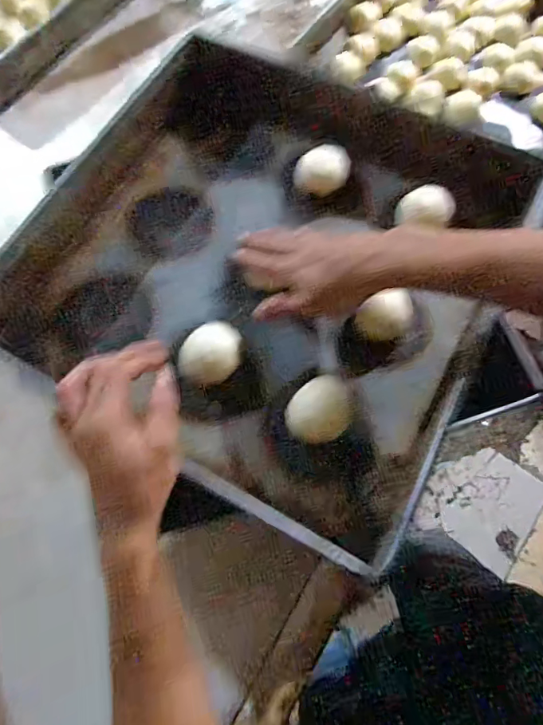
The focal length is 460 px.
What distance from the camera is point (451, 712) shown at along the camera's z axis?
0.382m

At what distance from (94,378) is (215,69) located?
13.87 inches

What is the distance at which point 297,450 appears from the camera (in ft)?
1.337

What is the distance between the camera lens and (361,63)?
716mm

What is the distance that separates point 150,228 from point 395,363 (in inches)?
11.06

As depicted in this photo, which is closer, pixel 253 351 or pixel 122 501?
pixel 122 501

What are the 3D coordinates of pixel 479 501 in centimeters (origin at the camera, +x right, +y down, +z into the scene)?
(60.7, 39.9, 132.6)

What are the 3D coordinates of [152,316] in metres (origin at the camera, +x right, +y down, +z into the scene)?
(-0.118, -0.048, 0.460)

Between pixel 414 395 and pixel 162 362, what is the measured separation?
0.742 ft

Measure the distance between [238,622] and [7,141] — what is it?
0.744 metres

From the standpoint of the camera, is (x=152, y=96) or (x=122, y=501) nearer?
(x=122, y=501)

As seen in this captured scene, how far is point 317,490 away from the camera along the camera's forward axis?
394 millimetres

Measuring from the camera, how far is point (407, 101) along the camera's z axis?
0.697 meters

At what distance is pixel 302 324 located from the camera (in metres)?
0.423

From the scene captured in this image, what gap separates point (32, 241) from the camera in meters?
0.405

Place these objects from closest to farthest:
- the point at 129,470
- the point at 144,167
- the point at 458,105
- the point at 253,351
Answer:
the point at 129,470 → the point at 253,351 → the point at 144,167 → the point at 458,105

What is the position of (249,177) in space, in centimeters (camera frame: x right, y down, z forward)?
(-2.4, -20.6, 49.6)

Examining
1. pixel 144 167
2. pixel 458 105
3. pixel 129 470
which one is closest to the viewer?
pixel 129 470

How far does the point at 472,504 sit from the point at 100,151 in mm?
1321

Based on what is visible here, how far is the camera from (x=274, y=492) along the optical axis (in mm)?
392

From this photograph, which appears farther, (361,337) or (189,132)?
(189,132)

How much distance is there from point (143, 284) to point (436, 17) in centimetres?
67.6

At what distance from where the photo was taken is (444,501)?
134.7 cm
